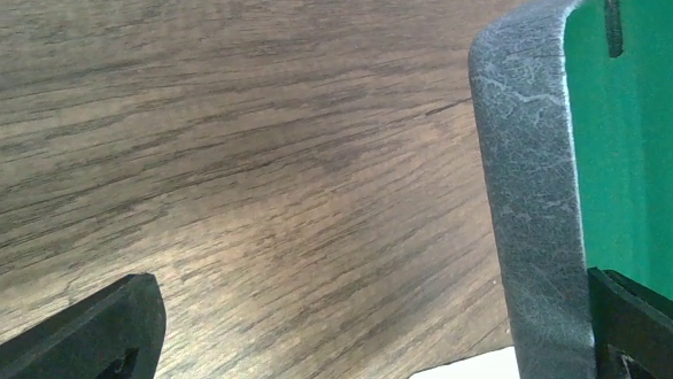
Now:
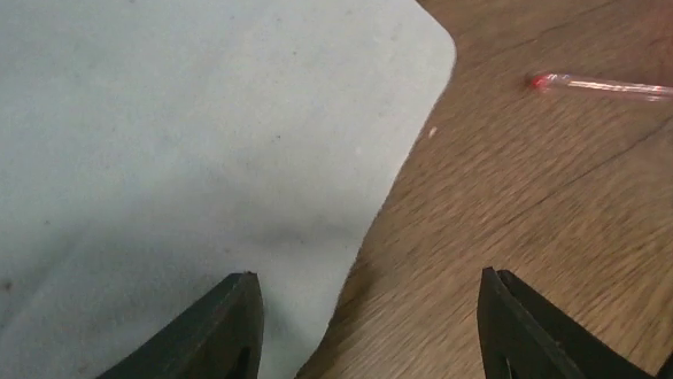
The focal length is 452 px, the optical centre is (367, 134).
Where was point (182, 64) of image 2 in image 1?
out of view
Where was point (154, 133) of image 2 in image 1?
out of view
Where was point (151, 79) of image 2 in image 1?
out of view
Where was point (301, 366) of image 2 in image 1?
out of view
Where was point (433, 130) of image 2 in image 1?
out of view
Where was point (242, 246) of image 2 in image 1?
out of view
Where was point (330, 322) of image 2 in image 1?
out of view
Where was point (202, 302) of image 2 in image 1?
on the gripper
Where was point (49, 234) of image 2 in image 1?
out of view
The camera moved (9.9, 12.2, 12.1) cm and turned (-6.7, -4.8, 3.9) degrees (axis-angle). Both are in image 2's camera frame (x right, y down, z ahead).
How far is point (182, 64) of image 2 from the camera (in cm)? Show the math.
Match in image 1: out of view, so can't triangulate
Depth by eye ~ 9.9 cm
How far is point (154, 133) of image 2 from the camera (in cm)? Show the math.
Match in image 1: out of view, so can't triangulate
Depth by eye ~ 9.4 cm
